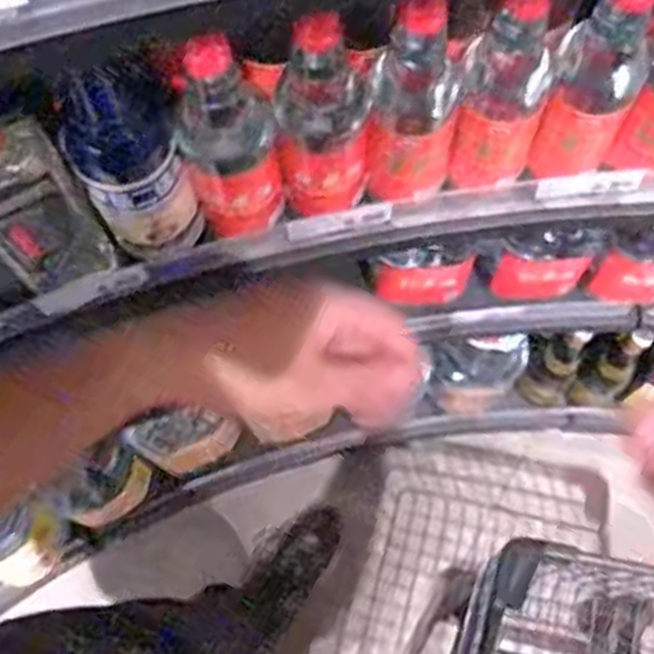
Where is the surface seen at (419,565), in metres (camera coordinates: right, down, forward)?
(0.153, 0.390, 1.411)

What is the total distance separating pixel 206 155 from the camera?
629 mm

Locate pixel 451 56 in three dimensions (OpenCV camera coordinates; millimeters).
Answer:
(87, -189, 596)

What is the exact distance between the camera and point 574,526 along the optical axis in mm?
1418

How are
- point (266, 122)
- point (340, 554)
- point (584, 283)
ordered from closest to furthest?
point (266, 122)
point (584, 283)
point (340, 554)

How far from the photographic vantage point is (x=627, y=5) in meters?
0.568

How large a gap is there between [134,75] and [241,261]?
22.0 centimetres

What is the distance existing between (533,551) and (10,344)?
1.547ft

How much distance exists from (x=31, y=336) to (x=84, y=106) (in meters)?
0.236

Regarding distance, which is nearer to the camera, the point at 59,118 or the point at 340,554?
the point at 59,118

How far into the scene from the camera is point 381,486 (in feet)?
4.730

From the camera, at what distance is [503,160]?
0.697 meters

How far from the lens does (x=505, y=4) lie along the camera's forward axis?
56.3 cm

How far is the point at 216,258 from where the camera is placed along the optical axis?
2.424 feet

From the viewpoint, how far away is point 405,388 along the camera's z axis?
451 millimetres

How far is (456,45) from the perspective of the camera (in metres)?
0.587

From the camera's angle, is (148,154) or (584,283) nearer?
(148,154)

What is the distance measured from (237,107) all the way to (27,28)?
0.629 ft

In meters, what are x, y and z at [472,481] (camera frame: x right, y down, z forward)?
(0.248, 0.261, 1.451)

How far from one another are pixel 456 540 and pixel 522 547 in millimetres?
696

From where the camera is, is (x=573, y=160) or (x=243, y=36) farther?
(x=573, y=160)

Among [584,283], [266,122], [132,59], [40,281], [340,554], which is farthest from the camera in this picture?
[340,554]

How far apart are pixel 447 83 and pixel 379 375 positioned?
27.3 cm
